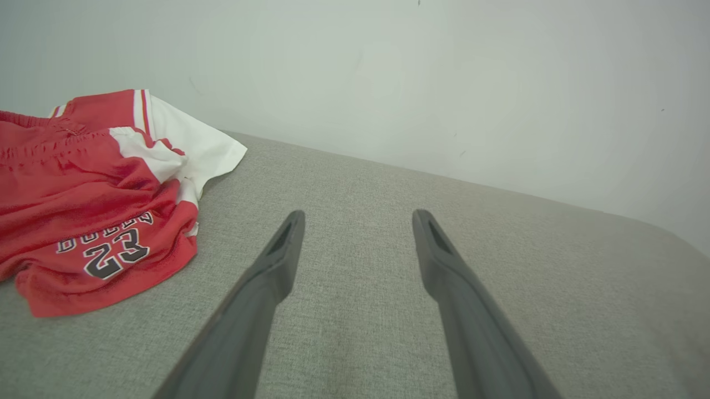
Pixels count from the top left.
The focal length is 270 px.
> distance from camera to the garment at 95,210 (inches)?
7.3 in
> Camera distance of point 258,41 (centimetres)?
49.2 cm
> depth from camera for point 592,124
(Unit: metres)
0.558 m
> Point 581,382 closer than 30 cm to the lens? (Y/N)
Y
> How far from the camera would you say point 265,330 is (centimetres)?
7.3 cm
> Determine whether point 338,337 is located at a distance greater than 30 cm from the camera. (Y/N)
N
